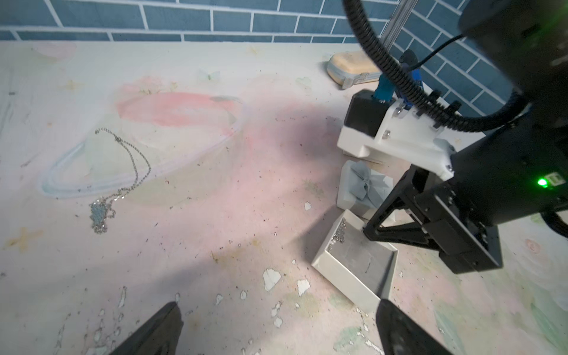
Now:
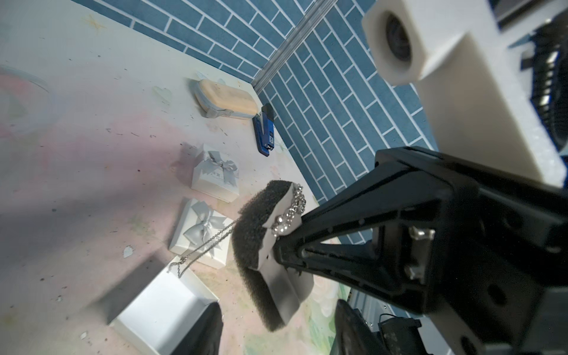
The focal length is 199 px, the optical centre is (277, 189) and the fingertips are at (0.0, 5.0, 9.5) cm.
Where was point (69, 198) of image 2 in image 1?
[266, 168]
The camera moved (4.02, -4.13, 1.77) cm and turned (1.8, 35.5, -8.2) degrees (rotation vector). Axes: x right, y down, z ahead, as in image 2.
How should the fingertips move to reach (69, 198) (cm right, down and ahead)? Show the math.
In image 1: (266, 168)
Lens distortion: small
Corrected for the turn = (266, 168) rotated by (-1.8, -35.5, 8.2) degrees = (123, 157)
Disparity in x = 123 - 69 = 54 px
Pixels from centre = 123 - 277 = -154 px
Depth = (focal length * move right - pixels from centre * move ahead) / disparity = (199 * 4.02 - (-154) * 1.77) / 54 = (799.98 - (-272.58)) / 54 = 1072.56 / 54 = 19.9 cm
Right of the camera: about -20.8 cm
Down from the camera: about 0.7 cm
Offset = (right, down, depth) - fingertips = (-20.8, 0.7, 19.9) - (0.0, 5.0, 9.5) = (-20.8, -4.3, 10.4) cm
Is that point where the fingertips would close? no
